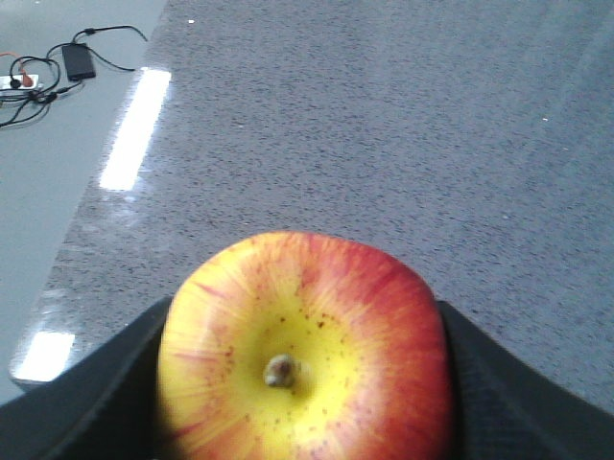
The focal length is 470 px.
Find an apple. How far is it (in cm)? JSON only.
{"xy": [303, 350], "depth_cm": 9.4}
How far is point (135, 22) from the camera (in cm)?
211.6
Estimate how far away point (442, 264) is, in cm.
41.0
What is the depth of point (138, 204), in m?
0.424
